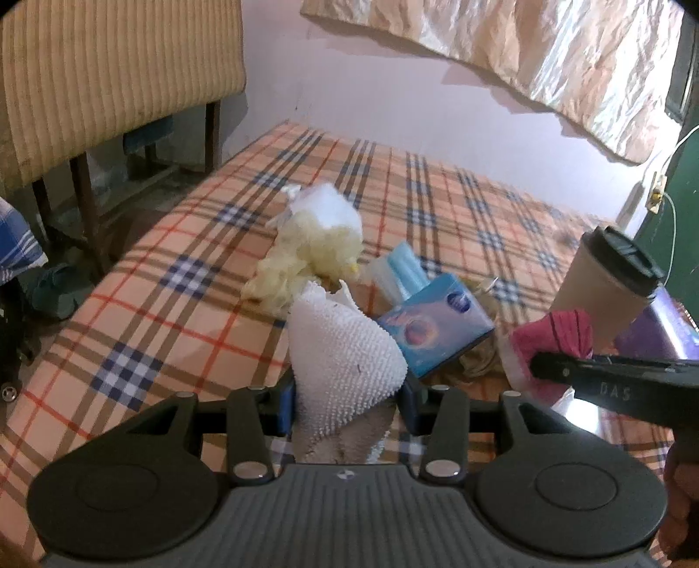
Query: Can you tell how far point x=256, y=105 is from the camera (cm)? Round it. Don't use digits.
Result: ninety-five centimetres
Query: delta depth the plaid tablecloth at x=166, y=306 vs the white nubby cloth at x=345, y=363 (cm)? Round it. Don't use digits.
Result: nine centimetres
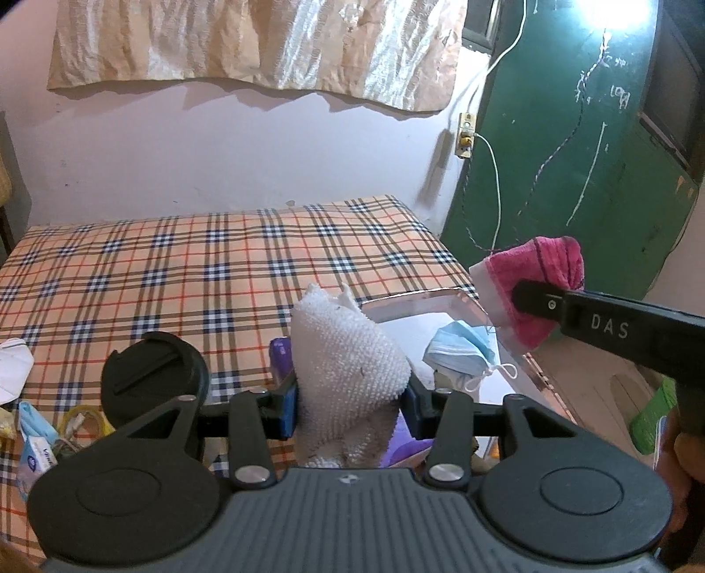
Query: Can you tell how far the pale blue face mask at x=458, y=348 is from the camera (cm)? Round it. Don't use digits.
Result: thirty-seven centimetres
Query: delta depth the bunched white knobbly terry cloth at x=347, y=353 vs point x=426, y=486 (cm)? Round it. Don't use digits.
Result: six centimetres
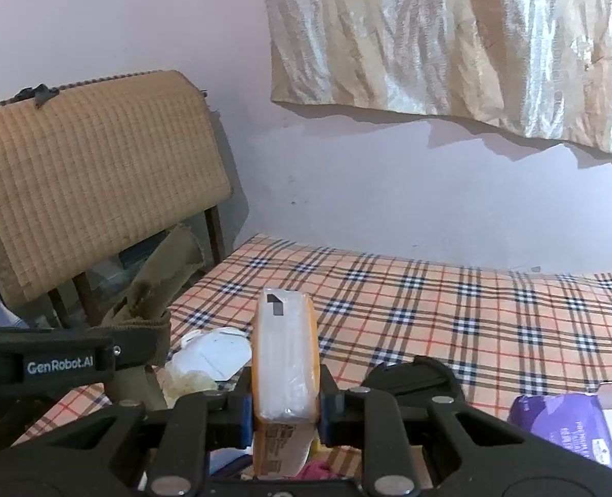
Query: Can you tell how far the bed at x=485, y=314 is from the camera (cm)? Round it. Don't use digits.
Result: fifty-two centimetres
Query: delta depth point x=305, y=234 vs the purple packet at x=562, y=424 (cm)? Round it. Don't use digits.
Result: one hundred five centimetres
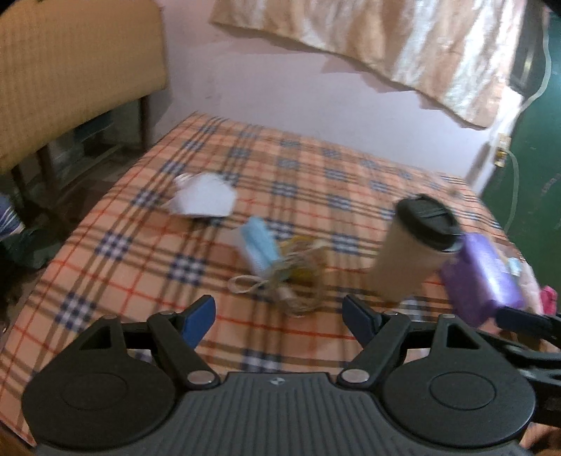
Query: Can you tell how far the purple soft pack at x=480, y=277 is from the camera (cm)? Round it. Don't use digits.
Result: twenty-seven centimetres
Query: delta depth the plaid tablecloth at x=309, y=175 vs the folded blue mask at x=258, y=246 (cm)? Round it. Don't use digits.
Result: nineteen centimetres
